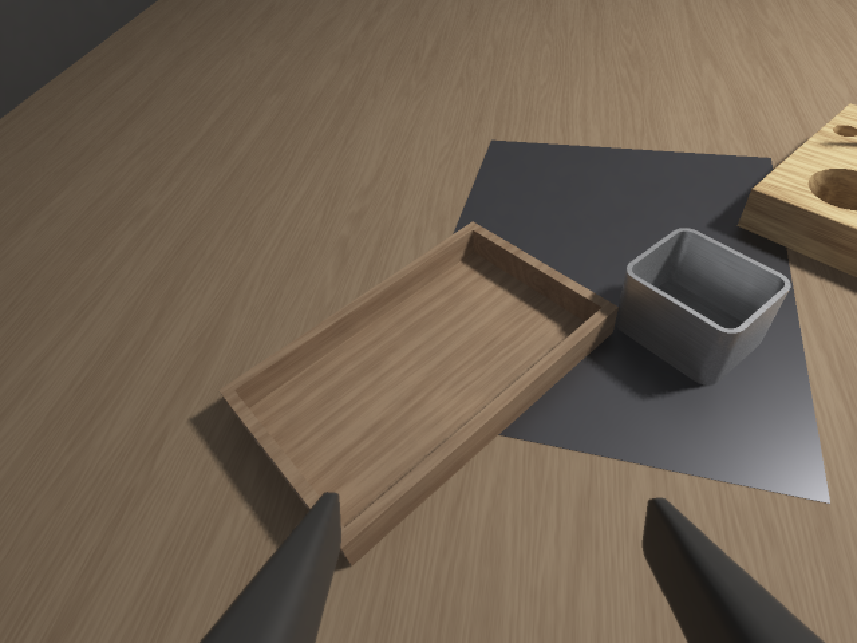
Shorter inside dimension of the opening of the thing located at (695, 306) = 5.8 cm
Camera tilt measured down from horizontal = 48 deg
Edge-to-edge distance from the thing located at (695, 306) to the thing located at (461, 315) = 0.5 cm
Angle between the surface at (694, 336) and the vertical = 0 deg
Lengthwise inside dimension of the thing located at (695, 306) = 7.2 cm
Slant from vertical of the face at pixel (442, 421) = 90 deg
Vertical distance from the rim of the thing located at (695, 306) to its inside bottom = 4.7 cm
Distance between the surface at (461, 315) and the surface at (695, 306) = 16.3 cm
